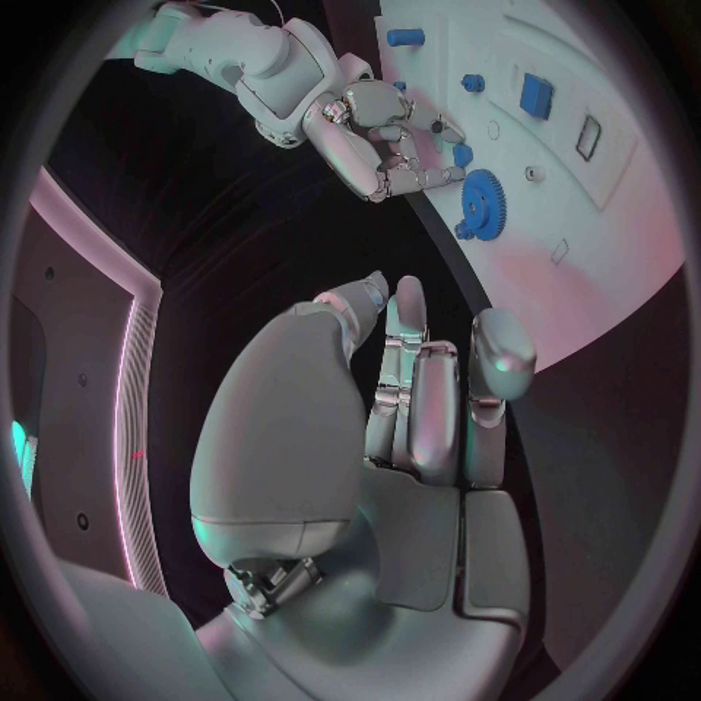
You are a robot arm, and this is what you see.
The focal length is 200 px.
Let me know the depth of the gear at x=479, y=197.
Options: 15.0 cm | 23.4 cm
15.0 cm
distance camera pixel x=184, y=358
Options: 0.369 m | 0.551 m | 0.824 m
0.824 m
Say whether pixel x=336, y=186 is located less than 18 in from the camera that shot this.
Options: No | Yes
No
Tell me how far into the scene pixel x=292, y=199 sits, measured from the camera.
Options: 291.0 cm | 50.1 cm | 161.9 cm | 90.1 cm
90.1 cm
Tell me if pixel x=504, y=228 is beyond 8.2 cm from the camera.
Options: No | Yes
Yes
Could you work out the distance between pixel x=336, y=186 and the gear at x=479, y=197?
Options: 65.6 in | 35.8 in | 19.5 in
35.8 in
